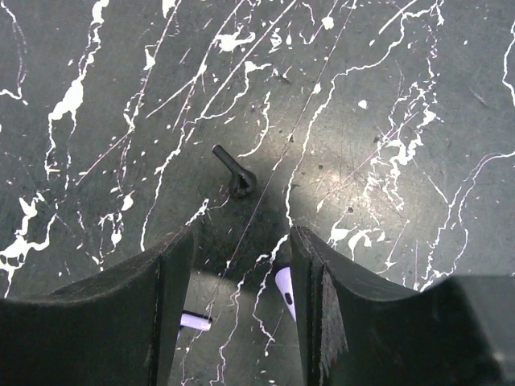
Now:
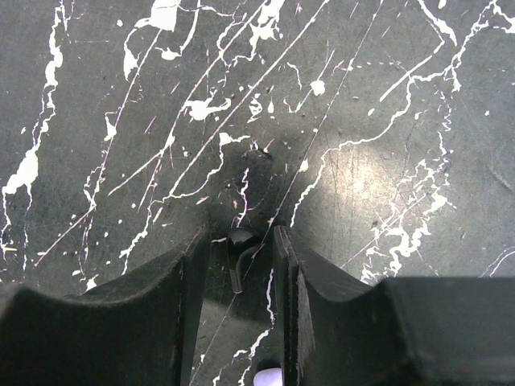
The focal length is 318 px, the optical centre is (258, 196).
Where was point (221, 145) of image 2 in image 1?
[247, 72]
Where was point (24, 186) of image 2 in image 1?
[69, 112]
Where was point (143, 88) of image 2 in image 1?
[179, 24]
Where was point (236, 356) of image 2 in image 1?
[259, 261]
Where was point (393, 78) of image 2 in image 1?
[389, 14]
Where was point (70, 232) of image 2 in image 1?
[110, 152]
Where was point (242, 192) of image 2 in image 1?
[264, 112]
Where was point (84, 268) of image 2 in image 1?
[122, 185]
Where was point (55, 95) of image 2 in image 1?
[101, 31]
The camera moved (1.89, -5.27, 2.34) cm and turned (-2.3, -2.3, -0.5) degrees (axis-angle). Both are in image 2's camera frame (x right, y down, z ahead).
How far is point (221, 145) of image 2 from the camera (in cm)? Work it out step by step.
In image 1: (247, 72)
Lens distortion: small
Corrected for the turn = (247, 72) rotated by (2.3, 2.3, 0.5) degrees = (261, 57)
Disparity in y = 57 − 145 = -88 px
Pixels from centre = 57 − 196 = -139 px
Depth = (focal length × move down − pixels from centre × move ahead) / disparity = (318 × (-5.27) − (-139) × 2.34) / (-88) = (-1675.86 − (-325.26)) / (-88) = -1350.6 / (-88) = 15.3 cm
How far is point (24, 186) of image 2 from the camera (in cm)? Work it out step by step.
In image 1: (69, 112)
Lens distortion: small
Corrected for the turn = (69, 112) rotated by (2.3, 2.3, 0.5) degrees = (85, 99)
Disparity in y = 99 − 186 = -87 px
Pixels from centre = 99 − 196 = -97 px
Depth = (focal length × move down − pixels from centre × move ahead) / disparity = (318 × (-5.27) − (-97) × 2.34) / (-87) = (-1675.86 − (-226.98)) / (-87) = -1448.88 / (-87) = 16.7 cm
